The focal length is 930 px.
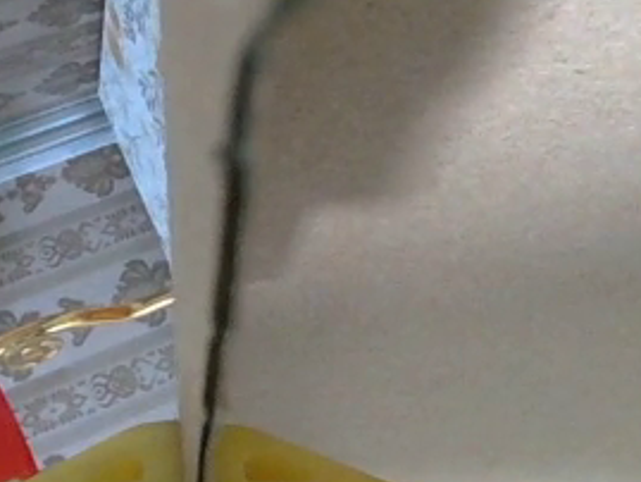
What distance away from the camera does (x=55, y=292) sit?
0.888 metres

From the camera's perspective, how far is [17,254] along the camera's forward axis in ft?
2.911

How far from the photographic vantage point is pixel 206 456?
0.083 meters

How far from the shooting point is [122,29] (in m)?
0.673

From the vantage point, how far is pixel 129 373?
89.0 centimetres

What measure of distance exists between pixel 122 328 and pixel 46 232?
12.0cm

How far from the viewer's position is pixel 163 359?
0.901 meters

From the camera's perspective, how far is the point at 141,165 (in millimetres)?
793

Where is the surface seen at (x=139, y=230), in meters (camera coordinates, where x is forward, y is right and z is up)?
(0.924, -0.182, 0.010)

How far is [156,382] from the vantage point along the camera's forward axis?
894 mm

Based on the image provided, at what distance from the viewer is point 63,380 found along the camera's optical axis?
872mm

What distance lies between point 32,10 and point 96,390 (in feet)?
1.209

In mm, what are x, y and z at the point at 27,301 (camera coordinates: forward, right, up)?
(879, -281, -60)

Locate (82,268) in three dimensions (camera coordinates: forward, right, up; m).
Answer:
(0.900, -0.233, -0.028)
